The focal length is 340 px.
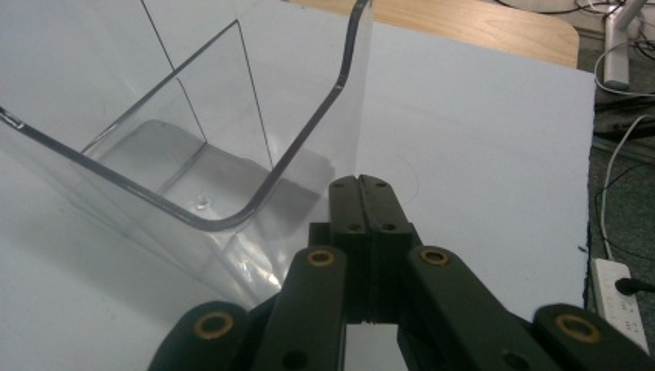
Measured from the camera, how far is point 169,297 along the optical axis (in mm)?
135

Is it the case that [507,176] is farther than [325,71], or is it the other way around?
[325,71]

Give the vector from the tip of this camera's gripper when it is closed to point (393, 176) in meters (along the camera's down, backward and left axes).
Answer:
(-0.010, -0.053, -0.024)

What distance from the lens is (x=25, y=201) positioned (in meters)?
0.16

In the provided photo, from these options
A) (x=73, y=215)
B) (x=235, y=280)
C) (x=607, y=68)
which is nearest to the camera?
(x=235, y=280)

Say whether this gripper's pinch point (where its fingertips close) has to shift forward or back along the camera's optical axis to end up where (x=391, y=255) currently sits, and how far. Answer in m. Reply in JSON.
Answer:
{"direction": "back", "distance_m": 0.036}

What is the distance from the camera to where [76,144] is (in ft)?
0.59

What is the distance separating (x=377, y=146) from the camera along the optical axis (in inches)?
6.93

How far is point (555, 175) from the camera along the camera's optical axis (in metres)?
0.17

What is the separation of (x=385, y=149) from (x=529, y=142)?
7.6 cm

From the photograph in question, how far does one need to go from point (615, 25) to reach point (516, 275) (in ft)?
5.14

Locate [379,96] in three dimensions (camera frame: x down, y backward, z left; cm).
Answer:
(-5.2, -19.7, -3.1)

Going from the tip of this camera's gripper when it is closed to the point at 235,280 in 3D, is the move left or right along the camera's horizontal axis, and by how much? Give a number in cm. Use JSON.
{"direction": "left", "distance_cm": 4.3}

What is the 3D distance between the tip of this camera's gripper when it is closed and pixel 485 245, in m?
0.07

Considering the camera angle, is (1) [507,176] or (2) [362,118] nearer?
(1) [507,176]

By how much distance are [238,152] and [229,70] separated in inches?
2.66

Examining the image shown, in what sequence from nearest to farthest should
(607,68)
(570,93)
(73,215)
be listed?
(73,215)
(570,93)
(607,68)

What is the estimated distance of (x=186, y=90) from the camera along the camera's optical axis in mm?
201

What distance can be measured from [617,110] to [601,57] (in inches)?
9.26

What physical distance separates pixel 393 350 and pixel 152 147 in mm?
152

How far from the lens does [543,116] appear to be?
0.613 ft

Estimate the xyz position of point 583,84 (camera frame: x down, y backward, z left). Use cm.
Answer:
(-6.1, -20.0, -15.4)

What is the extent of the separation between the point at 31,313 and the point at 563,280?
214mm

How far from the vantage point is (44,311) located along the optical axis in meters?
0.13

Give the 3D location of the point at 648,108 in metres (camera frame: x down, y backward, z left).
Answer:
(-0.236, -1.041, -1.001)

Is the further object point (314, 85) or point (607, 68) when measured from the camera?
point (607, 68)

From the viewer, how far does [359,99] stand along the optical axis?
194 millimetres
